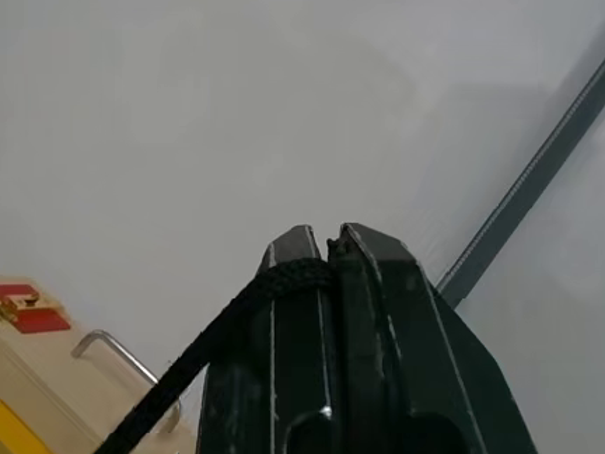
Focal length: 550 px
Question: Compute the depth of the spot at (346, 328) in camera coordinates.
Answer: 6.9 cm

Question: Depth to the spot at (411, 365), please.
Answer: 6.4 cm

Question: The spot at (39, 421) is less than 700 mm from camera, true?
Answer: yep

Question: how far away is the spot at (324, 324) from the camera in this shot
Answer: 7.2 cm

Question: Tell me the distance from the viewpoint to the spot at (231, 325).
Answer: 7.3 cm

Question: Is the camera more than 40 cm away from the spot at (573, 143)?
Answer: yep

